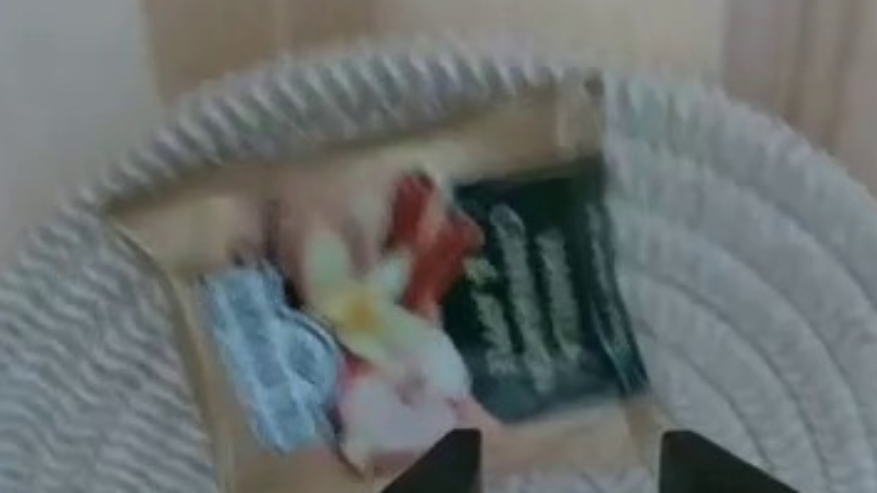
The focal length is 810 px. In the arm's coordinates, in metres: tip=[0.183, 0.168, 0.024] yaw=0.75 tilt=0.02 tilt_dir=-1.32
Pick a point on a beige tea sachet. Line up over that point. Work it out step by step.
Beige tea sachet: at (407, 315)
Where the gripper would land: (563, 375)
Error right in the picture ≈ -0.024 m
Error up in the picture ≈ 0.012 m
Picture right, in the arm's axes = (cos(yaw), sin(yaw)) = (cos(0.75), sin(0.75)) = (0.732, 0.682)
Picture up, in the arm's axes = (-sin(yaw), cos(yaw)) = (-0.682, 0.732)
Move = error right × picture right + error up × picture up = -0.024 × (0.732, 0.682) + 0.012 × (-0.682, 0.732) = (-0.026, -0.008) m
Goal = tip + move = (0.183, 0.168) + (-0.026, -0.008) = (0.157, 0.160) m
Distance to move = √((-0.026)² + (-0.008)²) = 0.027 m
Lined up to begin with (within 0.02 m)? 0.027 ≥ 0.02, so no
